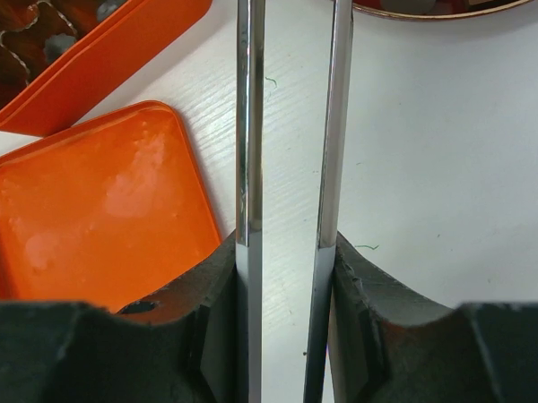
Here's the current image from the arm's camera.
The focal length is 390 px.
Sorting detections by x ascending, would the orange box at x=169, y=4 come after or before an object sitting exactly at the image centre?
before
Suppose a fan blew on the orange box at x=169, y=4 from the side that faces the centre of the picture. Which way would it get pushed, right or left?
left
Suppose a half-photo thumbnail must include the lid. Which half, left or right, should it show?
left
